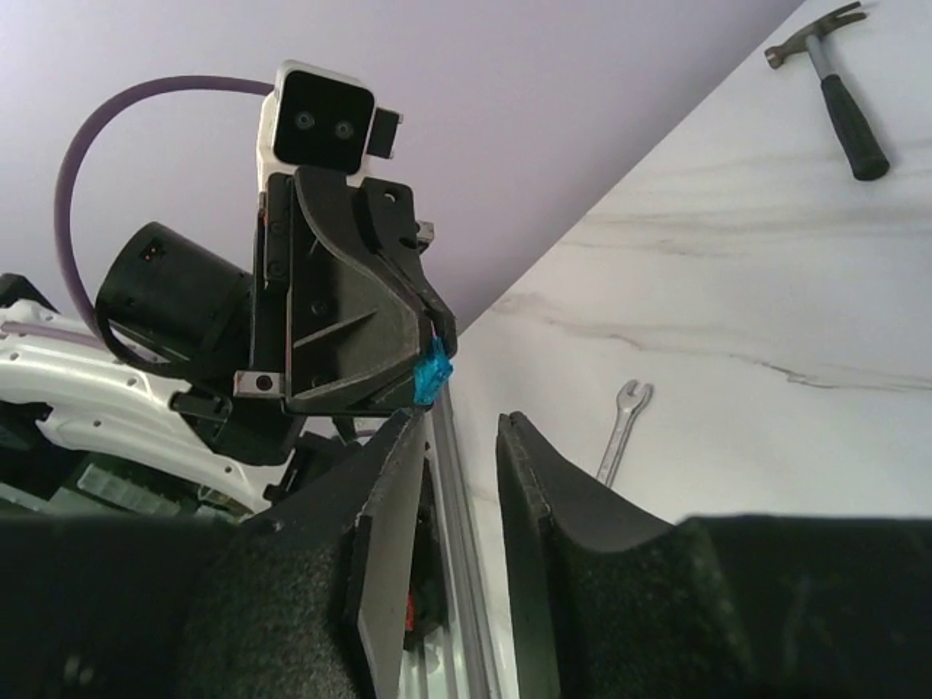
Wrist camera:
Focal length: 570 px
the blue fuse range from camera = 15.6 centimetres
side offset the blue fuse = left 0.5 centimetres
